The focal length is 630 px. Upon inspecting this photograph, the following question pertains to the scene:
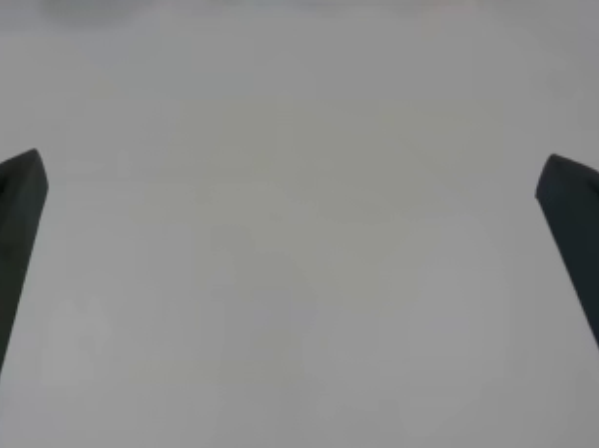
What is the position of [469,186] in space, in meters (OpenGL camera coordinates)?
(0.088, 0.020, -0.339)

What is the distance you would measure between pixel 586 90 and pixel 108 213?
0.30 meters

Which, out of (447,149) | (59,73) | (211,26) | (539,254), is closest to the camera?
(539,254)

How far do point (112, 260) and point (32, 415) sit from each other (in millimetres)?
80

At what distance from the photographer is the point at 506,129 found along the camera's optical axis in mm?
376

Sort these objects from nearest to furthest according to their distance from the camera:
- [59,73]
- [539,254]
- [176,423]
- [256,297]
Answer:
[176,423], [256,297], [539,254], [59,73]

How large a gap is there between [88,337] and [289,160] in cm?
14.5

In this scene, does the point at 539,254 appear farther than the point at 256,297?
Yes

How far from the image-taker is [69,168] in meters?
0.33

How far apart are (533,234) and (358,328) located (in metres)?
0.11

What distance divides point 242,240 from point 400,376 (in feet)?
0.32

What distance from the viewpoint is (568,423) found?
0.25 m

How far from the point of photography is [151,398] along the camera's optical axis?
24.1 centimetres

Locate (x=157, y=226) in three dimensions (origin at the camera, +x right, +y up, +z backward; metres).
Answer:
(-0.070, -0.001, -0.304)

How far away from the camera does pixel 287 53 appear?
0.42 meters

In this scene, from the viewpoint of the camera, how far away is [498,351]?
26.8 centimetres

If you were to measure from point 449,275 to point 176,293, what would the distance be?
4.87 inches

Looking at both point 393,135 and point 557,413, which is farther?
point 393,135

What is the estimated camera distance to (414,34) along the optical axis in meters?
0.45

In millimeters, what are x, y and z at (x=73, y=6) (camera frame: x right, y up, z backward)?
(-171, 165, -456)

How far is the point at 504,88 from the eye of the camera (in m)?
0.41

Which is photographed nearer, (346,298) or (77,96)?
(346,298)

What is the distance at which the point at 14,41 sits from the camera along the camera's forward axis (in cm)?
41.6
